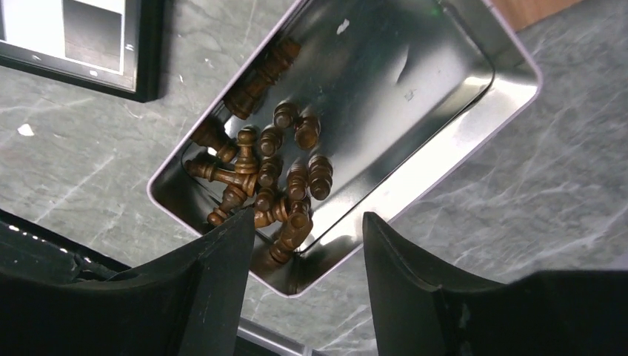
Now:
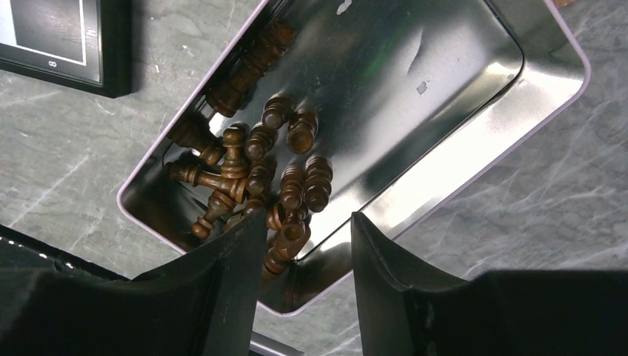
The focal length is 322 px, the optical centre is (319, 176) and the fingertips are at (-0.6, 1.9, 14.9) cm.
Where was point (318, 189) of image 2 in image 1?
[321, 180]
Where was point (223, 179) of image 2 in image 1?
[236, 175]
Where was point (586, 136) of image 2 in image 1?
[550, 138]
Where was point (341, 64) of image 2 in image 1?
[340, 76]
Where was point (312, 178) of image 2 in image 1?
[315, 172]
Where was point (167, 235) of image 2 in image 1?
[188, 222]
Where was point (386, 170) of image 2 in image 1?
[379, 167]
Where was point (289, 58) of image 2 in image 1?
[295, 70]
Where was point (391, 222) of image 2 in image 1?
[386, 216]
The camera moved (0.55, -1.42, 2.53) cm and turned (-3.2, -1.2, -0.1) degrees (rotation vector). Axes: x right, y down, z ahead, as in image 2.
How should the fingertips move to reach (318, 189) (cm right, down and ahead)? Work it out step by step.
Same point in image 1: (321, 180)
Lens distortion: small
Without the rotation = (321, 180) rotated by (3.2, 1.2, 0.1) degrees = (328, 162)
Shift in y = 162 - 189 = -27 px
Pixels from centre = 162 - 176 = -14 px
Depth = (focal length * move down - pixels from centre * move ahead) / shift = (322 * (-1.42) - (-14) * 2.53) / (-27) = (-457.24 - (-35.42)) / (-27) = -421.82 / (-27) = 15.6 cm
Right of the camera = (x - centre x) * depth / focal length = (318 - 319) * 15.6 / 322 = 0.0 cm
Down from the camera = (y - centre y) * depth / focal length = (189 - 176) * 15.6 / 322 = 0.6 cm
From the fingertips = (right, down, depth) - fingertips = (0.0, 0.6, 15.6) - (-0.6, 1.9, 14.9) = (0.6, -1.3, 0.7) cm
Would the fingertips close on that exact spot? maybe
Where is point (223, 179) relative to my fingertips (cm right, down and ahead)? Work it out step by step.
Same point in image 1: (236, 175)
Lens distortion: small
Without the rotation = (236, 175) rotated by (3.2, 1.2, 0.1) degrees = (243, 157)
Shift in y = 157 - 179 = -22 px
Pixels from centre = 157 - 176 = -19 px
Depth = (focal length * move down - pixels from centre * move ahead) / shift = (322 * (-1.42) - (-19) * 2.53) / (-22) = (-457.24 - (-48.07)) / (-22) = -409.17 / (-22) = 18.6 cm
Right of the camera = (x - centre x) * depth / focal length = (223 - 319) * 18.6 / 322 = -5.5 cm
Down from the camera = (y - centre y) * depth / focal length = (179 - 176) * 18.6 / 322 = 0.2 cm
From the fingertips = (right, down, depth) - fingertips = (-5.5, 0.2, 18.6) - (-0.6, 1.9, 14.9) = (-4.9, -1.7, 3.7) cm
Would the fingertips close on that exact spot? no
